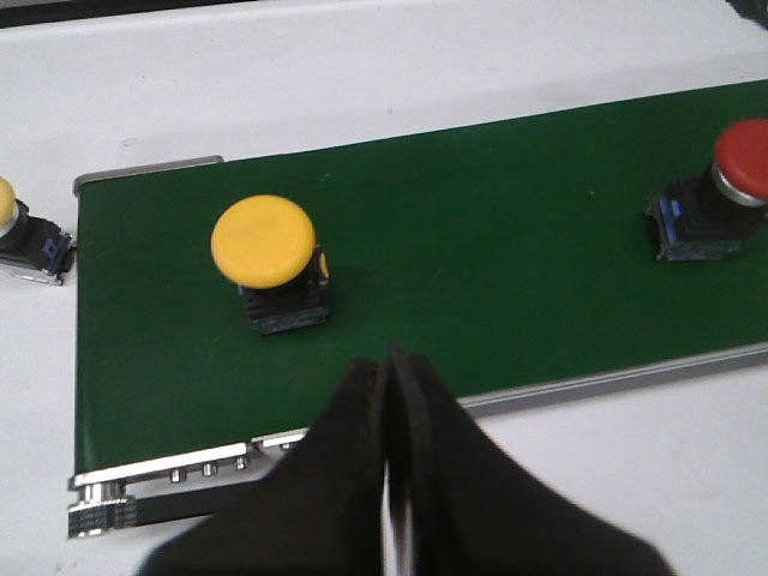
If a plate must go to the right of both the red button at (742, 144) and the yellow button at (262, 239) in the image, which one must it go beside, the red button at (742, 144) or the yellow button at (262, 239)? Return JSON.

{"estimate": "the red button"}

Which image direction, right or left, takes a centred tool toward the red button at (742, 144)? Return JSON.

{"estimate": "right"}

